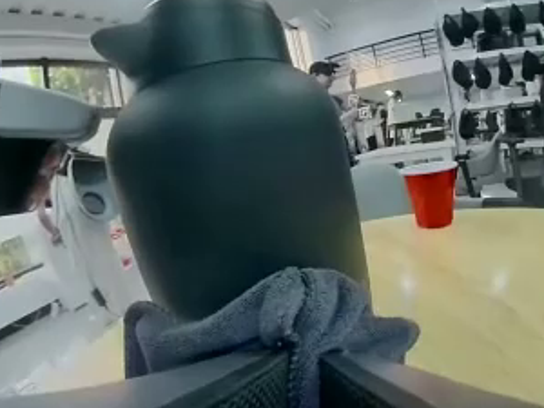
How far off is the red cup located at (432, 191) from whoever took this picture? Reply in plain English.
The z-distance from the camera to the red cup located at (432, 191) is 31.3 centimeters.
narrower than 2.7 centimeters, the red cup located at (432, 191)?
No
